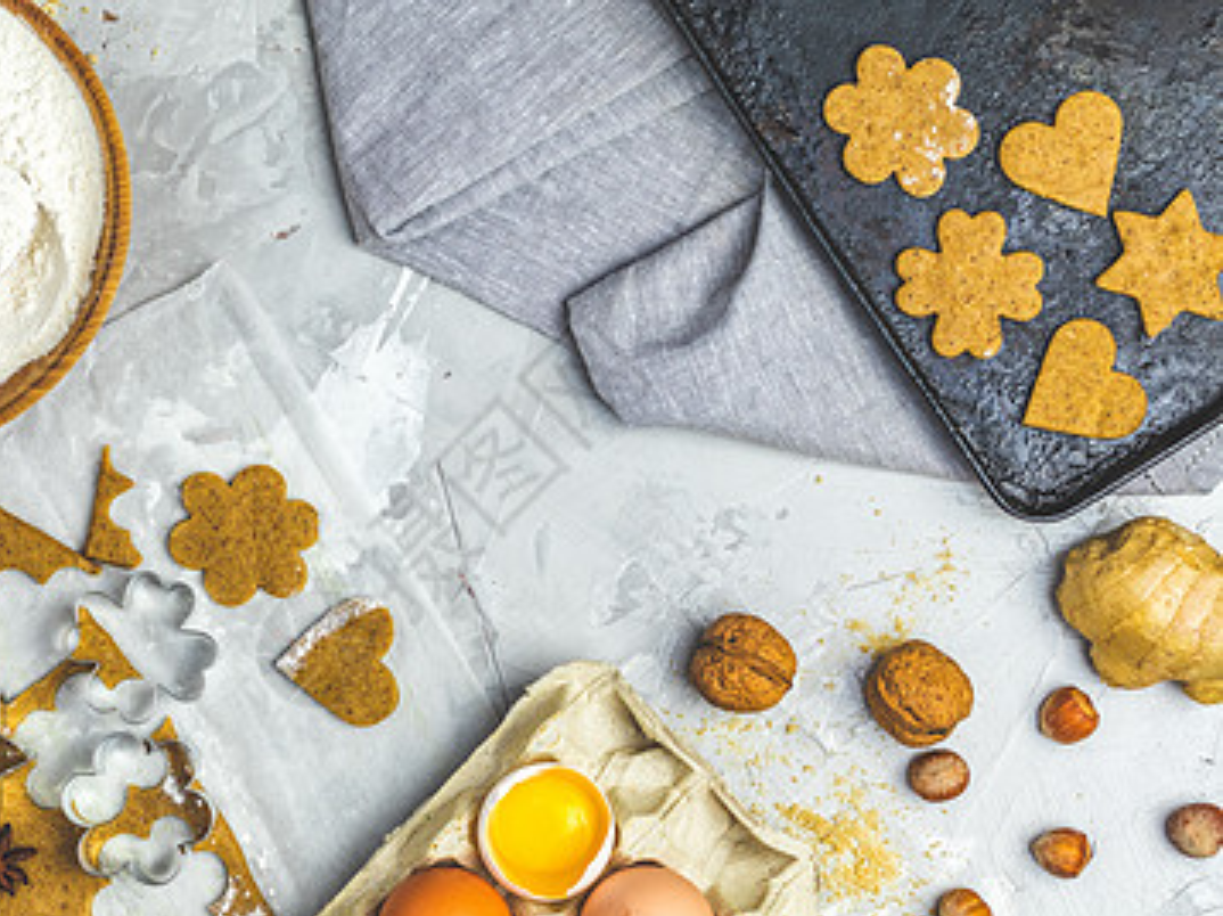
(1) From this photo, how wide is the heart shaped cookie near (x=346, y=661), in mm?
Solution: 39
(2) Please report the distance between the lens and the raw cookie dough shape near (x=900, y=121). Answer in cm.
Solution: 64.6
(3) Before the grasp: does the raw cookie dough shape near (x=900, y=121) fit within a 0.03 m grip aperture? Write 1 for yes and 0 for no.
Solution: 0
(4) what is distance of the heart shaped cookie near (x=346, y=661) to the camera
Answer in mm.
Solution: 673
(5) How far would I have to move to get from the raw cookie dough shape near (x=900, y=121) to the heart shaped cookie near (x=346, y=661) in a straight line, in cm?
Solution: 25.2
